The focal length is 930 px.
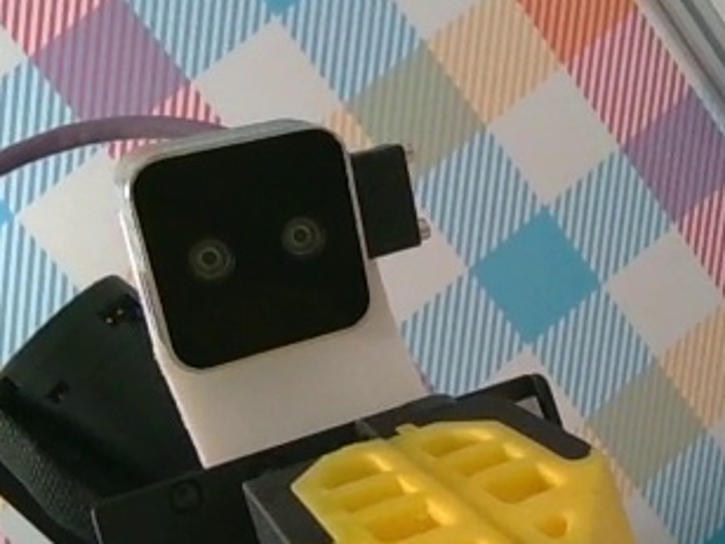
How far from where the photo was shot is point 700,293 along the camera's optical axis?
2.716ft

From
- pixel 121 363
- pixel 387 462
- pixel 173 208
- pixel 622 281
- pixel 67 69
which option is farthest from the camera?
pixel 622 281

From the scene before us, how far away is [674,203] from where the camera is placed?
0.820m

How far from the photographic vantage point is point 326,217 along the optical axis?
184 millimetres

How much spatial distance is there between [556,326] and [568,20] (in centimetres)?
26.7

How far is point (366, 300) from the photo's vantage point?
0.626ft

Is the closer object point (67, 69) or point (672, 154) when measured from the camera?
point (67, 69)

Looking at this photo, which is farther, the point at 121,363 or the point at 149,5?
the point at 149,5

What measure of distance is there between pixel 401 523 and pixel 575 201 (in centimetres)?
70.7

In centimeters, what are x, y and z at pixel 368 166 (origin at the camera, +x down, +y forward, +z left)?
(-2.1, 18.9, -0.2)

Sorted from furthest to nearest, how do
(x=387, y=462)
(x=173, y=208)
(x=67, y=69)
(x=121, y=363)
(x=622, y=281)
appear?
(x=622, y=281) > (x=67, y=69) > (x=121, y=363) > (x=173, y=208) > (x=387, y=462)

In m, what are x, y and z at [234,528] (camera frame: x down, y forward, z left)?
(0.048, 0.174, 0.024)

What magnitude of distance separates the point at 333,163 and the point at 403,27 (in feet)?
2.080

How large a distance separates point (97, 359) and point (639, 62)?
680 mm

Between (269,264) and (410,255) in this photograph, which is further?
(410,255)

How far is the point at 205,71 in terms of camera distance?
77.3 centimetres

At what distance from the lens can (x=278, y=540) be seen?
0.136 m

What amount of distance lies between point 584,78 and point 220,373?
687 mm

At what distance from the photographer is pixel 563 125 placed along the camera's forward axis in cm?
80.6

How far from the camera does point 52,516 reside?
0.256 m

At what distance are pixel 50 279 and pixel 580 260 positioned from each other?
0.445 meters

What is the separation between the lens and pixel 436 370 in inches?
31.50

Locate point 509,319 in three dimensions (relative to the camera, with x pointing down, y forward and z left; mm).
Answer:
(41, 806, -130)
